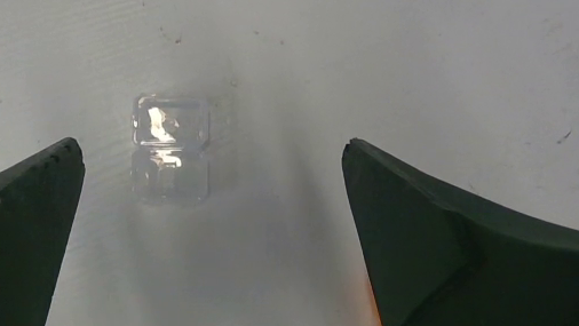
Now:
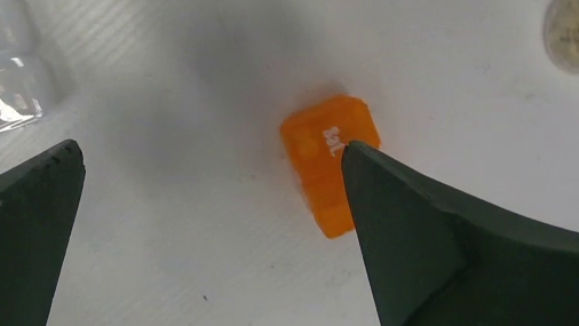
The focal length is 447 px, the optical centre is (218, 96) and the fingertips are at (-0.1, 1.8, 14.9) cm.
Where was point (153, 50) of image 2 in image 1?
[282, 177]
